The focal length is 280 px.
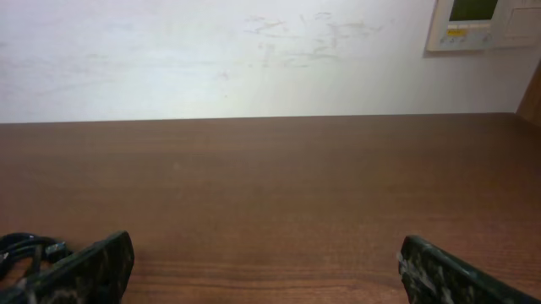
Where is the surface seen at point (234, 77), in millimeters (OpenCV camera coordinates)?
(-71, -157, 584)

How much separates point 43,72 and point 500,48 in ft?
3.117

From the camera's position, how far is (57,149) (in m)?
0.522

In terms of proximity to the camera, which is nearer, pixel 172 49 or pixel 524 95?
pixel 172 49

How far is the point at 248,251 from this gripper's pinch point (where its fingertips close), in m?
0.224

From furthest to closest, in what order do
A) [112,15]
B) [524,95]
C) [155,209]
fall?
[524,95]
[112,15]
[155,209]

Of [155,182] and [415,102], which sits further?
[415,102]

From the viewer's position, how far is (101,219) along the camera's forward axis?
35.3cm

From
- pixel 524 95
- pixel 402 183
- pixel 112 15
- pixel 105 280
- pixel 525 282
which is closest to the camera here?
pixel 105 280

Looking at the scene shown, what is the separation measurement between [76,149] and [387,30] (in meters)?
0.646

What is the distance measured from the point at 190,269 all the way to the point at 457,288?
0.880 feet

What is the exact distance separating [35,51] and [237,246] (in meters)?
0.592

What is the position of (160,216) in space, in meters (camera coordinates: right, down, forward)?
(-0.140, 0.085, 0.355)

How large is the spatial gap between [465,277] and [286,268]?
0.240 m

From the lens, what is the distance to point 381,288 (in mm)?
262

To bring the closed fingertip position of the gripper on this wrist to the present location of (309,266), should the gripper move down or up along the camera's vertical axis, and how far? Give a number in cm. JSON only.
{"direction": "down", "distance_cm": 8.6}

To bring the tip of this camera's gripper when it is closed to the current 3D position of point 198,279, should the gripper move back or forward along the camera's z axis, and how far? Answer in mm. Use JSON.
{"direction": "forward", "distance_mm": 181}

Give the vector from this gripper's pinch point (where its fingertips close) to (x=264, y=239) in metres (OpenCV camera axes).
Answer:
(-0.004, 0.068, 0.224)

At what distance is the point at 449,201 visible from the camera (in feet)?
1.211

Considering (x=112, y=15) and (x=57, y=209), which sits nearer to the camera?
(x=57, y=209)

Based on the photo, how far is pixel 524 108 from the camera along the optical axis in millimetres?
602

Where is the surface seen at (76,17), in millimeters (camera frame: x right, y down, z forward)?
(-370, -258, 524)

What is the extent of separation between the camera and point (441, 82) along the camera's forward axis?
58.9 cm

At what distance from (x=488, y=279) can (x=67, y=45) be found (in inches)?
28.02

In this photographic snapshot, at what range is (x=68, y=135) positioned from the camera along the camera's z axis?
57.3cm

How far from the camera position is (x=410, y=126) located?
22.68 inches

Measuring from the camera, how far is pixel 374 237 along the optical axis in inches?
12.50
